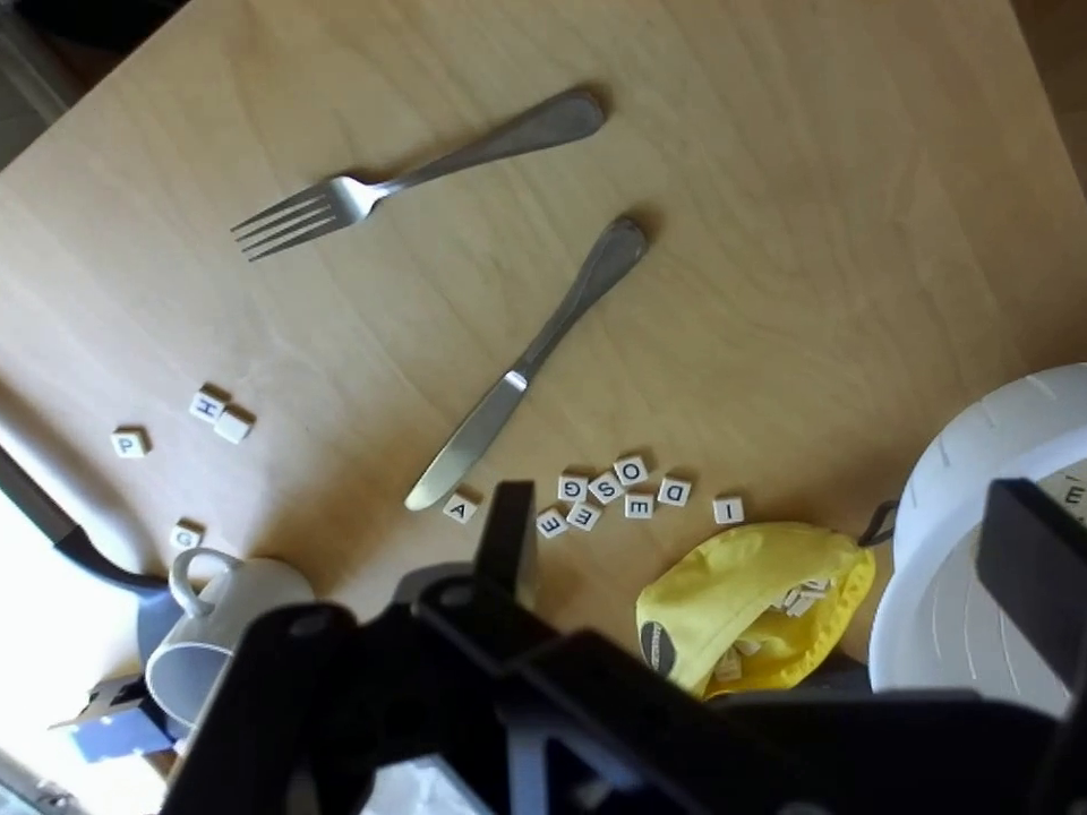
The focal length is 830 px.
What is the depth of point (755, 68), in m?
0.42
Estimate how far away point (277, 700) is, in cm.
9.4
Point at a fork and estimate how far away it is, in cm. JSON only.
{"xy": [563, 120], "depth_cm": 43.9}
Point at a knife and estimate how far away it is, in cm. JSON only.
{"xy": [618, 250], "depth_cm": 46.9}
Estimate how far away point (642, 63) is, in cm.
42.7
